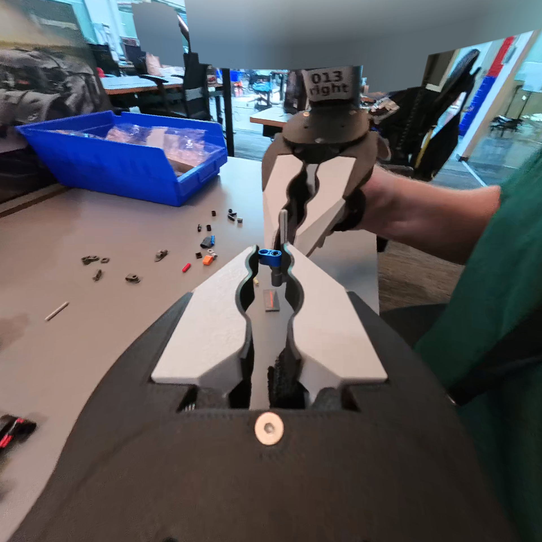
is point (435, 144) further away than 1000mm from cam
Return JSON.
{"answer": true}
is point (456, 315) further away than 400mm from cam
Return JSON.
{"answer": false}
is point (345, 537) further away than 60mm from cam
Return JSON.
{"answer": false}
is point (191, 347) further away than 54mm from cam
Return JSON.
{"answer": true}
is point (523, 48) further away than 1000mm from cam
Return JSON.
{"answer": true}
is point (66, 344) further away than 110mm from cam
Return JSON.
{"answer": true}
